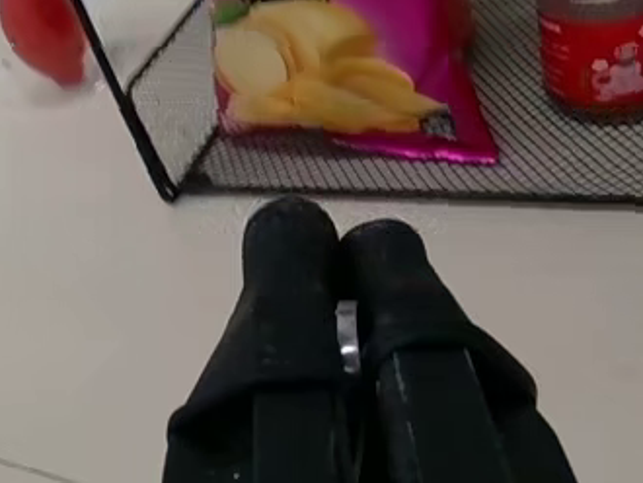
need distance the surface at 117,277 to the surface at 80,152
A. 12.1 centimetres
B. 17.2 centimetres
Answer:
A
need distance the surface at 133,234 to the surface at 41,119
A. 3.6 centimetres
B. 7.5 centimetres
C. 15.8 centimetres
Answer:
C
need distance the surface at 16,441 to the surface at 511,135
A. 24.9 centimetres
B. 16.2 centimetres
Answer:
A
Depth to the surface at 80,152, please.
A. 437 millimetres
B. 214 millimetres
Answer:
A
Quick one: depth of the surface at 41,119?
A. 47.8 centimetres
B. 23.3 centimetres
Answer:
A
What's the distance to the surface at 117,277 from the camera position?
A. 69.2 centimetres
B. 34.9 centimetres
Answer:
B
